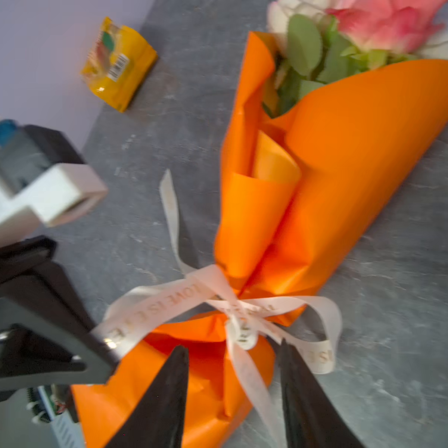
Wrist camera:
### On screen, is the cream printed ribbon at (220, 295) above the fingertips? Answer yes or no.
yes

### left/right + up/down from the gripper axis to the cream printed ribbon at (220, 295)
left by 0.9 centimeters and down by 6.2 centimeters

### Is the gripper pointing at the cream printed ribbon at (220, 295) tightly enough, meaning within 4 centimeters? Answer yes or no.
no

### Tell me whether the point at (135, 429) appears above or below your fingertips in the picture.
below

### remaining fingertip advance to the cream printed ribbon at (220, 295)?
9.8 centimeters

